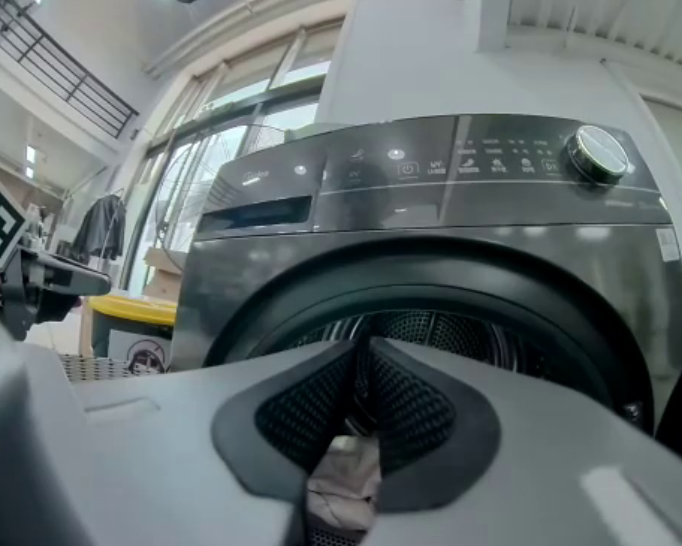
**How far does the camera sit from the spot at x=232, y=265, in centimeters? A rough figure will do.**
Around 25cm.

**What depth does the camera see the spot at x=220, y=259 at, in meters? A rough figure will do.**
Around 0.26m.

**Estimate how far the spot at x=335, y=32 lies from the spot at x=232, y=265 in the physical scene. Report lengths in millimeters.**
Around 3853mm.

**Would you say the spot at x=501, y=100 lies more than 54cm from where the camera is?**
Yes.

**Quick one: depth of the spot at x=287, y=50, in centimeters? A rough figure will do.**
Around 214cm.

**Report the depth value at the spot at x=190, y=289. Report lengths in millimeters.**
Around 271mm.

